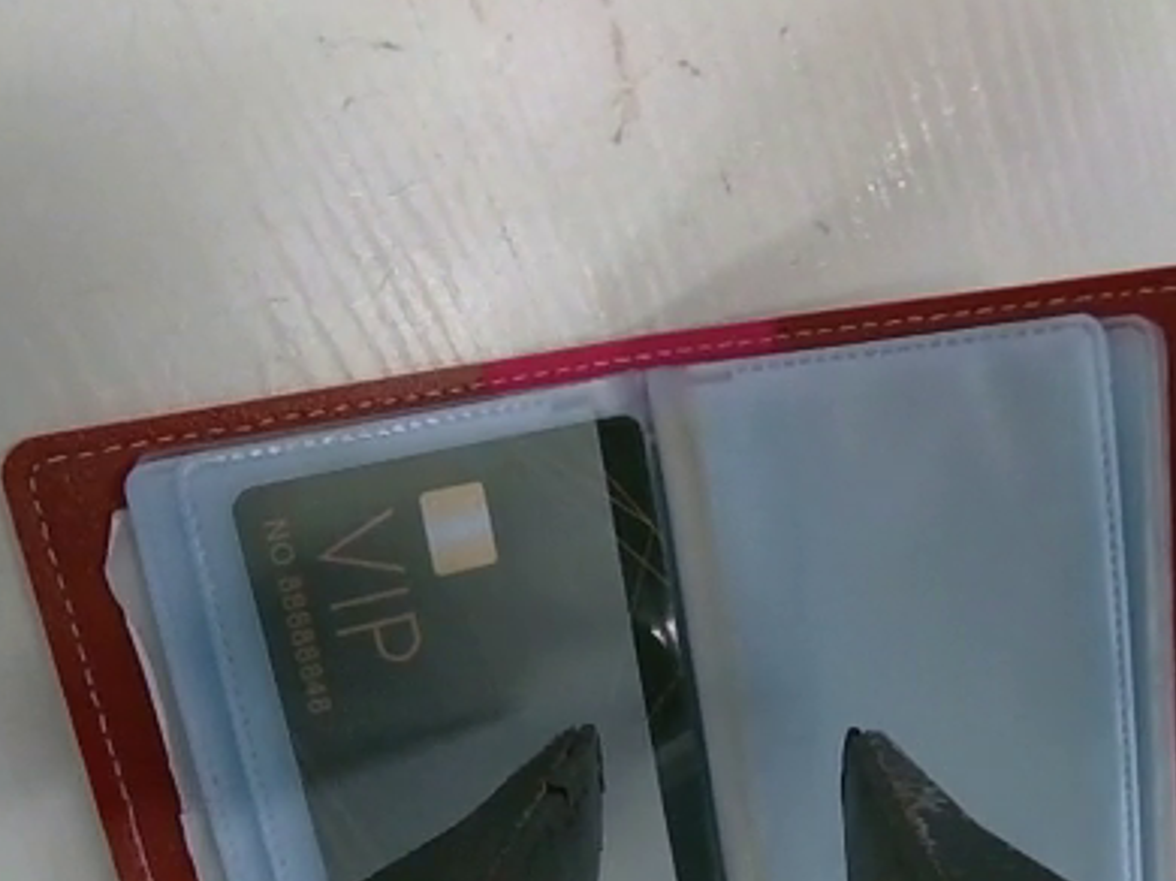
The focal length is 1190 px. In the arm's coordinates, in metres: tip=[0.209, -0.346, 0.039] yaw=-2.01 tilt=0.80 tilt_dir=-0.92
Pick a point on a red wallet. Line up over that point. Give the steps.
Red wallet: at (61, 629)
Going straight down, the gripper lands at: (653, 714)
Error right in the picture ≈ -0.073 m
Error up in the picture ≈ 0.017 m
Picture right, in the arm's axes = (cos(yaw), sin(yaw)) = (cos(-2.01), sin(-2.01)) = (-0.425, -0.905)
Picture up, in the arm's axes = (-sin(yaw), cos(yaw)) = (0.905, -0.425)
Move = error right * picture right + error up * picture up = -0.073 * (-0.425, -0.905) + 0.017 * (0.905, -0.425) = (0.046, 0.059) m
Target = tip + move = (0.209, -0.346) + (0.046, 0.059) = (0.255, -0.287) m
Distance to move = sqrt(0.046^2 + 0.059^2) = 0.075 m
Lined up to begin with (within 0.02 m)? 0.075 >= 0.02, so no
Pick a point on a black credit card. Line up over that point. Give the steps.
Black credit card: at (459, 668)
Going straight down, the gripper lands at: (653, 714)
Error right in the picture ≈ -0.028 m
Error up in the picture ≈ 0.009 m
Picture right, in the arm's axes = (cos(yaw), sin(yaw)) = (cos(-2.01), sin(-2.01)) = (-0.425, -0.905)
Picture up, in the arm's axes = (-sin(yaw), cos(yaw)) = (0.905, -0.425)
Move = error right * picture right + error up * picture up = -0.028 * (-0.425, -0.905) + 0.009 * (0.905, -0.425) = (0.020, 0.022) m
Target = tip + move = (0.209, -0.346) + (0.020, 0.022) = (0.229, -0.324) m
Distance to move = sqrt(0.020^2 + 0.022^2) = 0.030 m
Lined up to begin with (within 0.02 m)? 0.030 >= 0.02, so no
